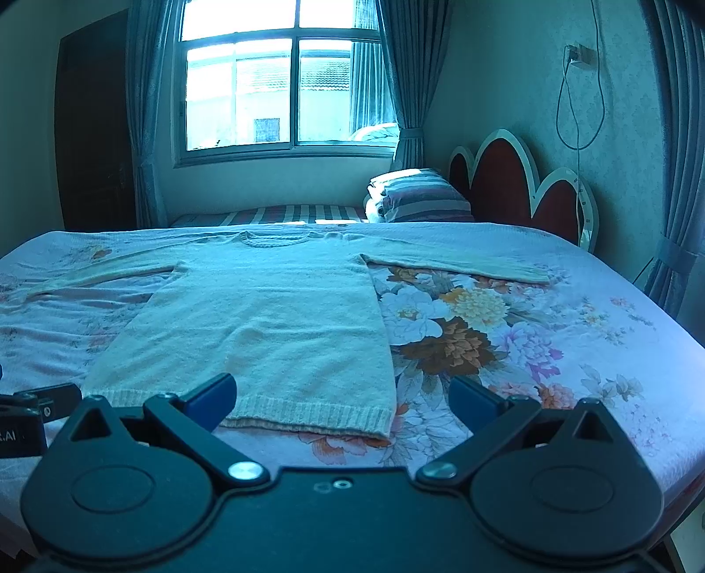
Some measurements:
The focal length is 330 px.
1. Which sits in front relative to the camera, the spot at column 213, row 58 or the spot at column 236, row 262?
the spot at column 236, row 262
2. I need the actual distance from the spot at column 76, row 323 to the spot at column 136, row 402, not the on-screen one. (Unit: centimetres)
26.7 cm
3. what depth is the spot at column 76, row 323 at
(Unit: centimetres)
40.1 cm
